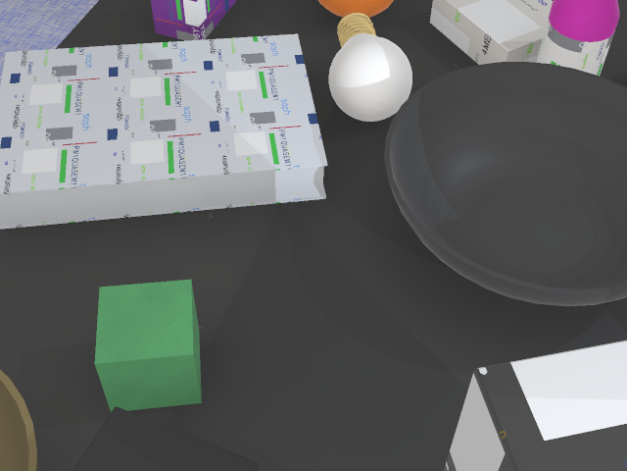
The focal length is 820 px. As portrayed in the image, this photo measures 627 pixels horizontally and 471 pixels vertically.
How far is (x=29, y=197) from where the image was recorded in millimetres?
469

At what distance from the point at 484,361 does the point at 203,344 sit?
0.485 ft

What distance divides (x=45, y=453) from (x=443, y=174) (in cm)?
27.2

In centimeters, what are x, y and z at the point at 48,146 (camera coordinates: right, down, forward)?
(-15.5, -5.2, 48.7)

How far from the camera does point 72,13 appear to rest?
7.345ft

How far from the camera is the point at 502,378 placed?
228 millimetres

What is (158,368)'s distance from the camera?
0.381 metres

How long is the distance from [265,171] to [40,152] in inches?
5.16

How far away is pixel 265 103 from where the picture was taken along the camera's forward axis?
0.516 metres

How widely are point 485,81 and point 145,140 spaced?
212mm

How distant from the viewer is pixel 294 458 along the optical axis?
39.0 centimetres

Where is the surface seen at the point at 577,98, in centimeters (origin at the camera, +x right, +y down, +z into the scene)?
(16.6, -8.6, 50.9)

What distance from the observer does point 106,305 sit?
1.290ft

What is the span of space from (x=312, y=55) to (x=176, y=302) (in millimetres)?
271

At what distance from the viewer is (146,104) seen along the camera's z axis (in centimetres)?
51.3

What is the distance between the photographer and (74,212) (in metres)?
0.482

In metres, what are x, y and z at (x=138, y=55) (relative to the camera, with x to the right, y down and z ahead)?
(-0.115, -0.119, 0.546)
